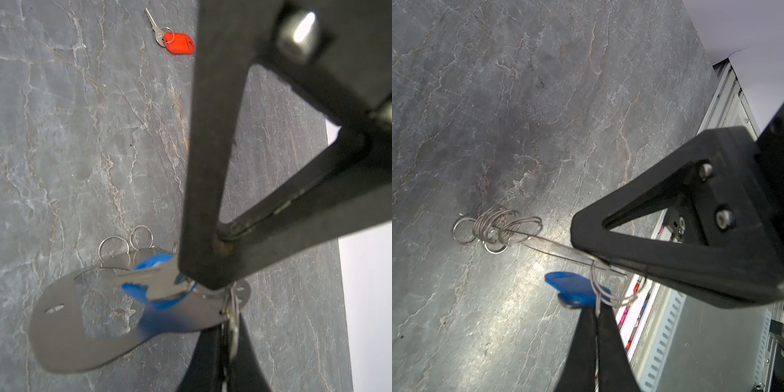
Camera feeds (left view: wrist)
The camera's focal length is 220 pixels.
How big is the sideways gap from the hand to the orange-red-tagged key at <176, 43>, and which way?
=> About 51 millimetres to the left.
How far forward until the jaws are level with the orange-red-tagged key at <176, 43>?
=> I'd say 253 millimetres.
